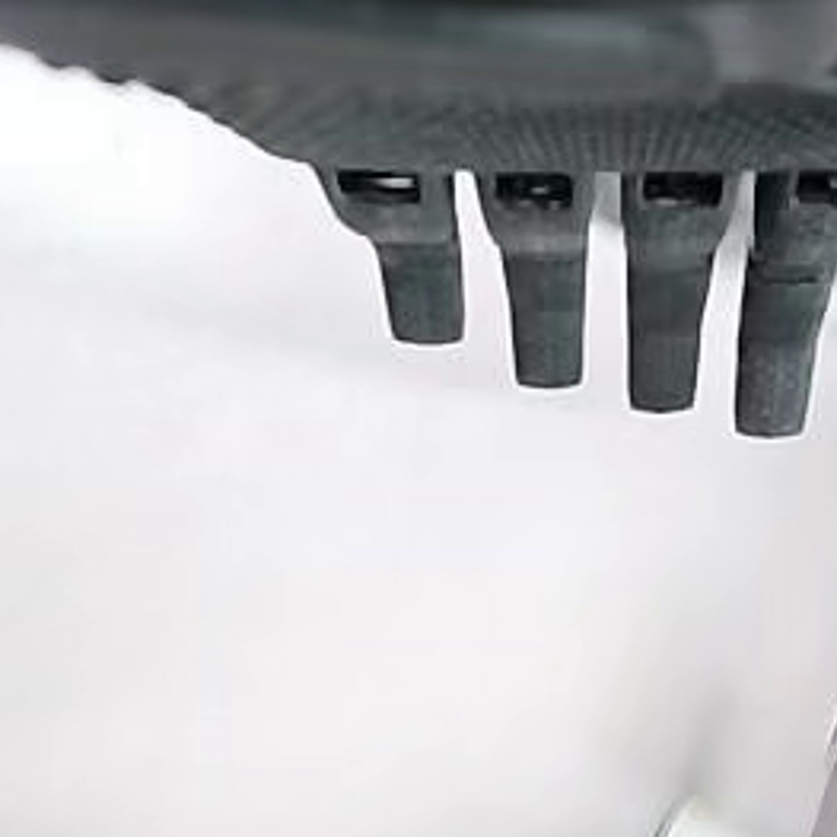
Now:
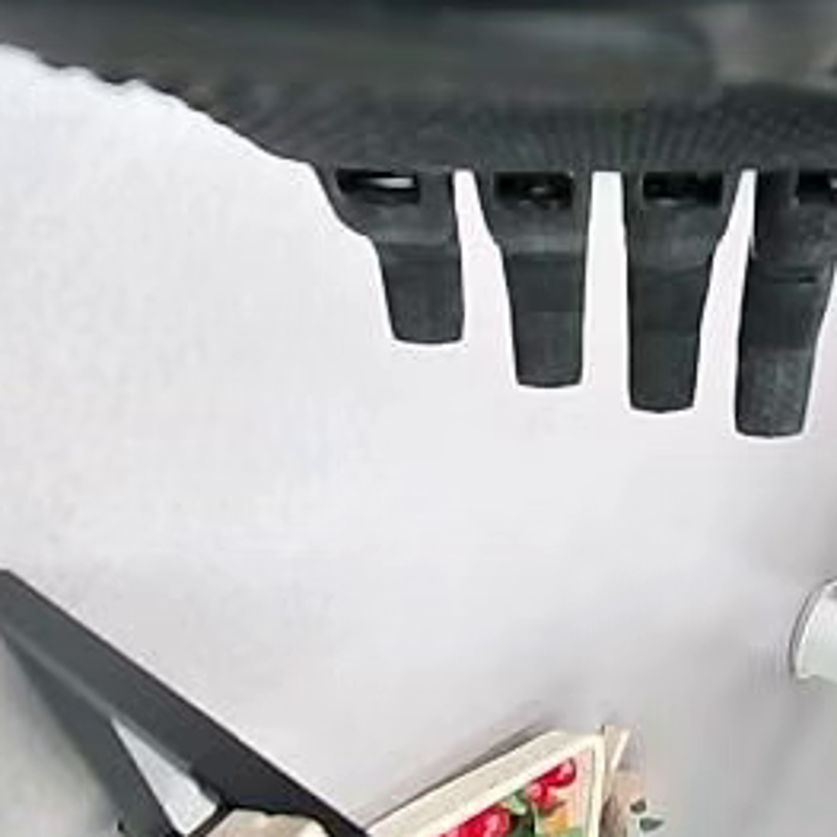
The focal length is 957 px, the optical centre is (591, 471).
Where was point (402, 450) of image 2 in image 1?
[224, 671]
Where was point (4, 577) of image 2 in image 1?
out of view
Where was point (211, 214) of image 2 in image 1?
[36, 429]
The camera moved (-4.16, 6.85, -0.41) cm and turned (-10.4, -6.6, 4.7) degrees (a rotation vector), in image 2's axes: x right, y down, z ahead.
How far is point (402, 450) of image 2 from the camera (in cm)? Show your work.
In image 1: (224, 671)
Lens distortion: small
With the camera's turn undone = (224, 671) rotated by (10.4, 6.6, -4.7) degrees = (362, 514)
Shift in y = 514 - 450 = 64 px
Pixels from centre = 514 - 471 = 43 px
Depth = (focal length × move down - pixels from centre × move ahead) / shift = (957 × 6.85 - 43 × (-0.41)) / 64 = (6555.45 - (-17.63)) / 64 = 6573.08 / 64 = 102.7 cm
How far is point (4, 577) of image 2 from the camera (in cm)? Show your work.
In image 1: out of view, so can't triangulate
Depth ≈ 70.7 cm
